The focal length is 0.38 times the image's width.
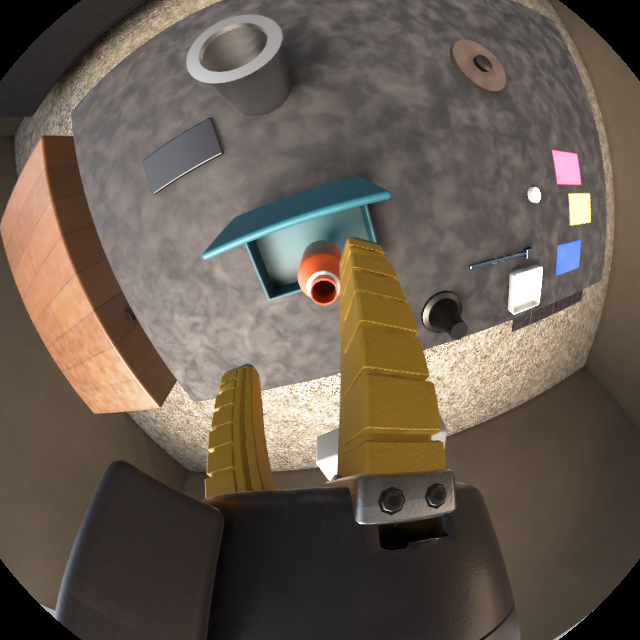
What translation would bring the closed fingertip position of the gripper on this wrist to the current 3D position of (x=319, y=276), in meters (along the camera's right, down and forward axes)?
(-0.006, -0.060, 0.080)

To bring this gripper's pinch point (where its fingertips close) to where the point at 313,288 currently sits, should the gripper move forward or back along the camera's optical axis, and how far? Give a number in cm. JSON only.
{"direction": "forward", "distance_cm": 15.4}

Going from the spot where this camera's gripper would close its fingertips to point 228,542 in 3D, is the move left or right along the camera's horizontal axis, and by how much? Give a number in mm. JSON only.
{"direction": "left", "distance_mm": 21}

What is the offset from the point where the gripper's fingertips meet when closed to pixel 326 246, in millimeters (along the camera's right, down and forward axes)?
(2, -106, 133)

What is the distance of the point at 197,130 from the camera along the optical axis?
26.3 centimetres

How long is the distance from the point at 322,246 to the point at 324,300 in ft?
0.258

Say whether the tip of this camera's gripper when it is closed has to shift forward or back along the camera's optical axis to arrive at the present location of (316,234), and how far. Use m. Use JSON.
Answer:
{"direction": "forward", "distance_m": 0.215}

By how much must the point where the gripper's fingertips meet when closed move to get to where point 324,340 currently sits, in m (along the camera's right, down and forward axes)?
(0.003, 0.019, 0.315)

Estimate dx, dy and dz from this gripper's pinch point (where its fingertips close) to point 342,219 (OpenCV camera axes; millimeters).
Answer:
(29, -173, 204)

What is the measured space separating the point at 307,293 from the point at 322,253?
45mm

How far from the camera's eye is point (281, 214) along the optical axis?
0.684 ft

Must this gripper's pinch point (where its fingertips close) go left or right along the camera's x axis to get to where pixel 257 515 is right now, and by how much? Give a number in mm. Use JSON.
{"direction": "left", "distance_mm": 16}

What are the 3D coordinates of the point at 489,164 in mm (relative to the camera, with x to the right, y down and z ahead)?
(300, -275, 288)

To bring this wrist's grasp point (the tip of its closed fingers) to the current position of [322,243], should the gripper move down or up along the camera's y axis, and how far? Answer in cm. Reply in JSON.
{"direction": "up", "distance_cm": 11.6}

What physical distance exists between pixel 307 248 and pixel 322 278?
0.340ft

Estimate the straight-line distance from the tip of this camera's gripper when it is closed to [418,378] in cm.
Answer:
9.2

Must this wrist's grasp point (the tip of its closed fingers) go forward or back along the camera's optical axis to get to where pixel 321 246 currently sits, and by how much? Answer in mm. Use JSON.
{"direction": "forward", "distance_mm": 132}

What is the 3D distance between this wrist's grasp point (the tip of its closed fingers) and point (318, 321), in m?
0.297

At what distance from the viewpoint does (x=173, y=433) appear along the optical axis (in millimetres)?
1961

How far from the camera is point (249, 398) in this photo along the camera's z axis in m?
0.115
